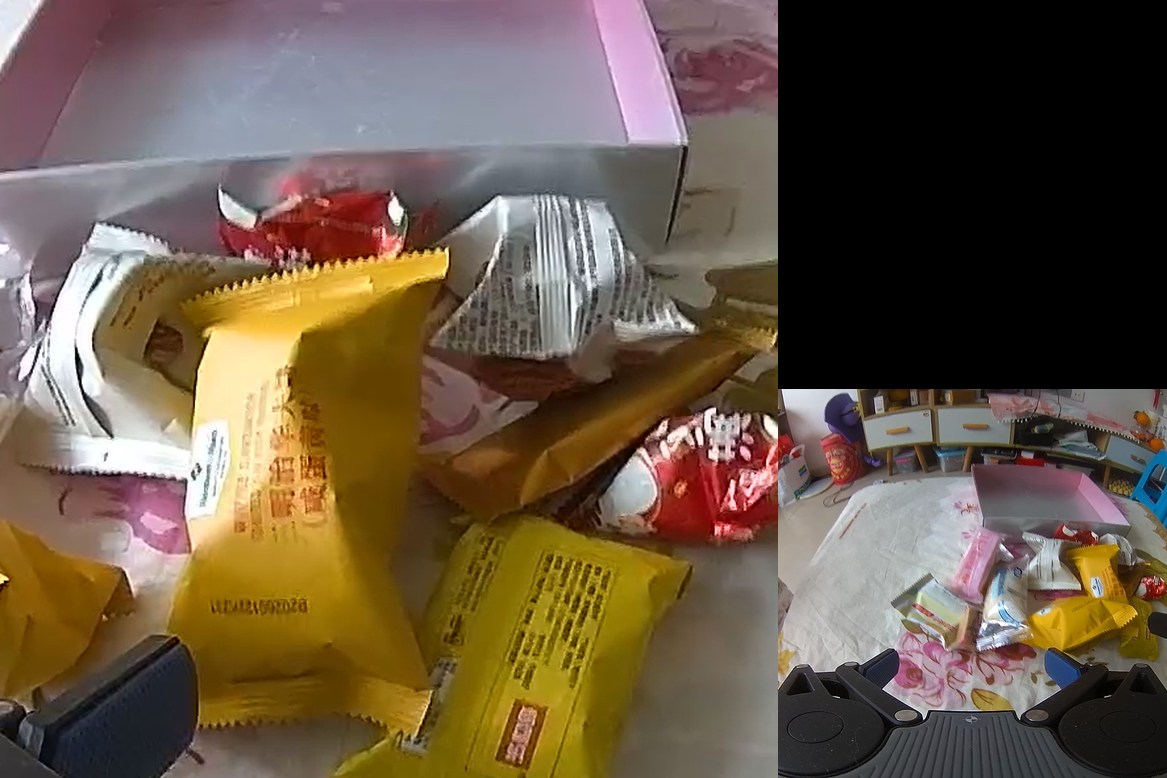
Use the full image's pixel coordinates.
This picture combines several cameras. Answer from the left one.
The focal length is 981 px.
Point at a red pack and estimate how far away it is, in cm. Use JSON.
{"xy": [715, 473], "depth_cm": 24.2}
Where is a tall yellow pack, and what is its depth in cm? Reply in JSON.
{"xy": [298, 483], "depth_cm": 20.8}
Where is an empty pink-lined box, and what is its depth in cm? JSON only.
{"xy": [630, 24], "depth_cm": 36.6}
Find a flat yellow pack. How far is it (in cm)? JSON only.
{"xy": [522, 690], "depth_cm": 20.8}
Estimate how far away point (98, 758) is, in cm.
9.8
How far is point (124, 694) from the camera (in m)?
0.105
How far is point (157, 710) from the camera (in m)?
0.112
